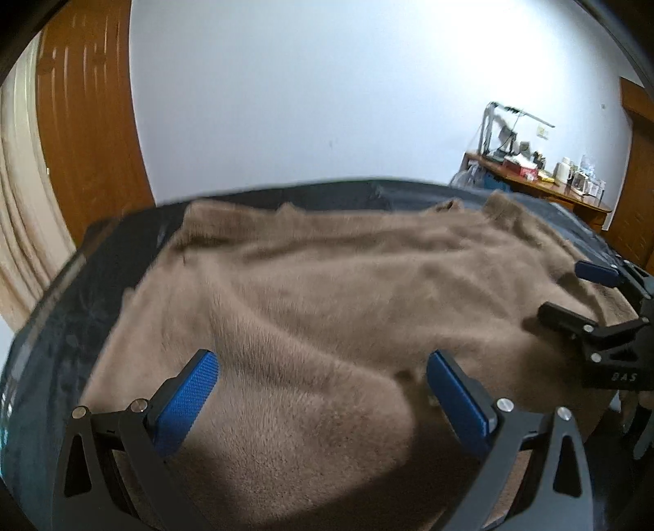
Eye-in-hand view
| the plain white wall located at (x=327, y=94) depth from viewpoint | 112 cm |
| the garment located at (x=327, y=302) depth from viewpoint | 14 cm |
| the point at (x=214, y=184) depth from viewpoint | 142 cm |
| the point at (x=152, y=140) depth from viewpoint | 117 cm |
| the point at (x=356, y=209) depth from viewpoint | 32 cm |
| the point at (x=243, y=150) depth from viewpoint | 129 cm |
